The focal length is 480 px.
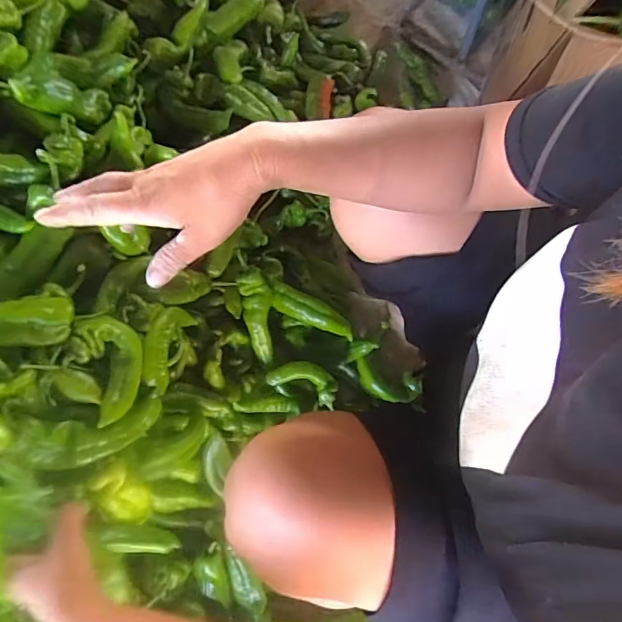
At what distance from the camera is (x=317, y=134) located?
348 millimetres

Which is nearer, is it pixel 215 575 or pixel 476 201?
pixel 476 201

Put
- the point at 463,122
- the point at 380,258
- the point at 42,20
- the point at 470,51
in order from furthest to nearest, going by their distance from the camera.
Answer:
the point at 470,51 > the point at 42,20 > the point at 380,258 > the point at 463,122

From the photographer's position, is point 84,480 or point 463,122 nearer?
point 463,122

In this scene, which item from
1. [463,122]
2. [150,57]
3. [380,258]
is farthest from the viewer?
[150,57]

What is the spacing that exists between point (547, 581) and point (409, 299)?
313mm

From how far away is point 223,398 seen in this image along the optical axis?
70.6 cm

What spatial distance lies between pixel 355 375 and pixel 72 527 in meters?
0.485

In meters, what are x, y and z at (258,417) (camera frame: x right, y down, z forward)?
(-0.081, 0.167, 0.745)

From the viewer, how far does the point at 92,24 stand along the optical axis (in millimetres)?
750

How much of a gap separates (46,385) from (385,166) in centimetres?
40.8

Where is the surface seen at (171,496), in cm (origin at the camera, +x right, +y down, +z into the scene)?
(-19.5, 25.9, 66.8)

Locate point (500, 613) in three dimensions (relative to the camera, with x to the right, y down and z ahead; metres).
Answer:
(0.148, 0.236, 0.372)

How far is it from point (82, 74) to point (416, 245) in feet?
1.725

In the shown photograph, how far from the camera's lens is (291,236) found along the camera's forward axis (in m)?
0.846

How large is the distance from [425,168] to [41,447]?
1.494 ft

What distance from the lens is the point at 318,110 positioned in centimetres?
86.2

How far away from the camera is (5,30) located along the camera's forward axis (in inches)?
23.64

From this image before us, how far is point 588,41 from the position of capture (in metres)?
0.527

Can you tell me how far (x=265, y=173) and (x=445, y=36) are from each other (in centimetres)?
84.5

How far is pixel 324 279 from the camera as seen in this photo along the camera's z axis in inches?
31.79

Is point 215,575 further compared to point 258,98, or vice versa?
point 258,98

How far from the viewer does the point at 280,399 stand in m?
0.732
